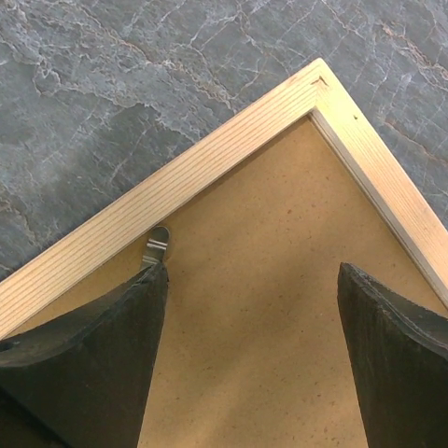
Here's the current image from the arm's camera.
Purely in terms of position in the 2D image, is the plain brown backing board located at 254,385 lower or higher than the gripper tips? Lower.
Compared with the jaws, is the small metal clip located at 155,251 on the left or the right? Left.
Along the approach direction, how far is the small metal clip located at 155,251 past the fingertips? 14 mm.
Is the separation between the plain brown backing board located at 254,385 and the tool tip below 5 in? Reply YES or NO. YES.
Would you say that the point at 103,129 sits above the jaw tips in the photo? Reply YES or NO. YES.
